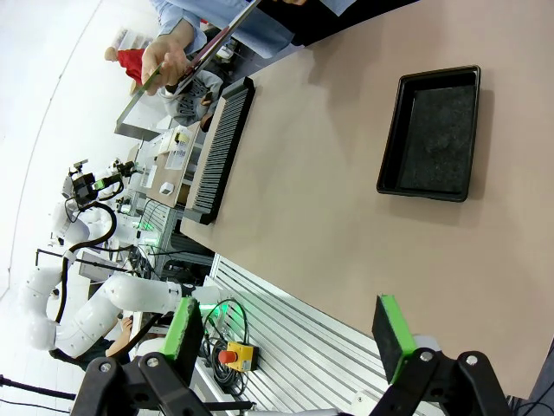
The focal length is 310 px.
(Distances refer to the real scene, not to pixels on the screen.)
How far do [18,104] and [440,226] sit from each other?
515.8 centimetres

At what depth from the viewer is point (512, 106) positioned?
294mm

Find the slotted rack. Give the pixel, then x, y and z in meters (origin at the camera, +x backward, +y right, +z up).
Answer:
(221, 147), at (-0.982, -0.184, 0.217)

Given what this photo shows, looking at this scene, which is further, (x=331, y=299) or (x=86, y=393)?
(x=331, y=299)

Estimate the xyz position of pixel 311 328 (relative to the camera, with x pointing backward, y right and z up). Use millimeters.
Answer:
(-700, 79, -268)

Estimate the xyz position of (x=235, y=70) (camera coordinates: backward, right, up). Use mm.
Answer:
(-4044, -606, 2032)

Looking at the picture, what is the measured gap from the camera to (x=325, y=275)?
50.7 centimetres

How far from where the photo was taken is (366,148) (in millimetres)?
499

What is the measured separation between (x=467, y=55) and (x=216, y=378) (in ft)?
3.604

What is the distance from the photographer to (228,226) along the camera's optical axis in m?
0.839

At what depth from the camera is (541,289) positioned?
0.233m

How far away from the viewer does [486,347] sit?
26.7 cm

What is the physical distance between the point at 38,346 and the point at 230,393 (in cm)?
62.9

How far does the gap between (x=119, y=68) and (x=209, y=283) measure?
430.0 cm

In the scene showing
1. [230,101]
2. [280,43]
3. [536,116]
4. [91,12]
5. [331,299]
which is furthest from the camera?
[91,12]

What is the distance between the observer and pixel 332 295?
48.2 cm

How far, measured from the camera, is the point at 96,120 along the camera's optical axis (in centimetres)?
390.9

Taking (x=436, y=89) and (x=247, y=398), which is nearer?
(x=436, y=89)
